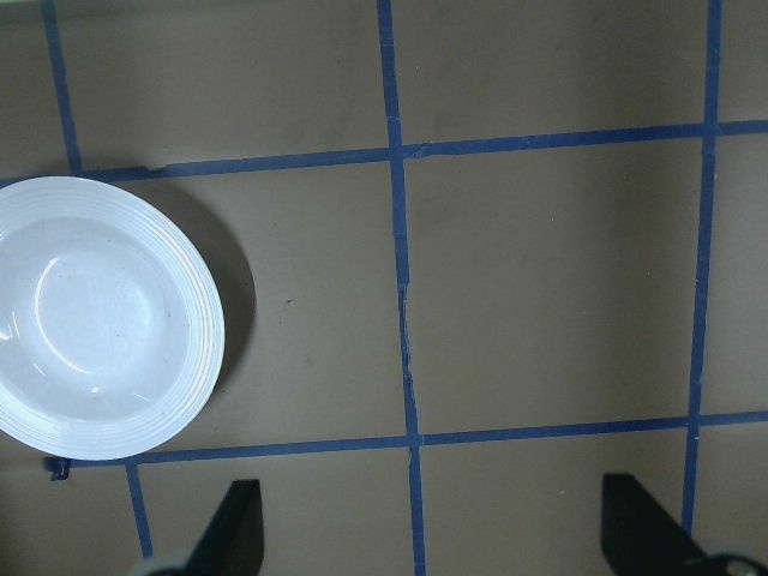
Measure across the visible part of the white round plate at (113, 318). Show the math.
Physical size: about 21.5 cm
Edge pixels: (112, 186), (112, 457)
Size in the image = 457 - 186 = 271 px
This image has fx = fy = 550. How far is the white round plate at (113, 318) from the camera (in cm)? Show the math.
Distance = focal length * physical size / size in the image = 550 * 21.5 / 271 = 43.6 cm
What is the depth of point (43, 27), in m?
0.400
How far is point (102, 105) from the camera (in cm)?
41.2
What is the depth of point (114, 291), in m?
0.435
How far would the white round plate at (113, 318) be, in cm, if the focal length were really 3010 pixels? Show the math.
Distance = focal length * physical size / size in the image = 3010 * 21.5 / 271 = 238.8 cm
